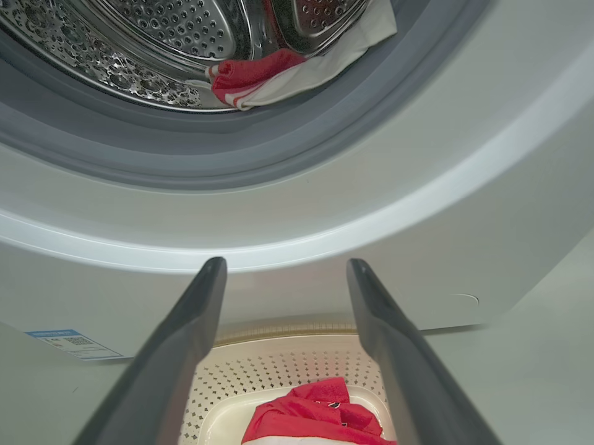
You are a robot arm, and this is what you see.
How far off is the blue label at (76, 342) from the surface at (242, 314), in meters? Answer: Around 0.215 m.
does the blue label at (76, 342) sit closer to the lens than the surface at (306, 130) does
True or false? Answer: false
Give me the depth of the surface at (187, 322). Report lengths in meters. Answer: 0.075 m from the camera.
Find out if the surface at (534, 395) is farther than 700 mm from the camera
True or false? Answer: false
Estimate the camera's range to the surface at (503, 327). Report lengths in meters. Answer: Roughly 0.406 m.
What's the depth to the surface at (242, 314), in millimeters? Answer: 296 mm from the camera.
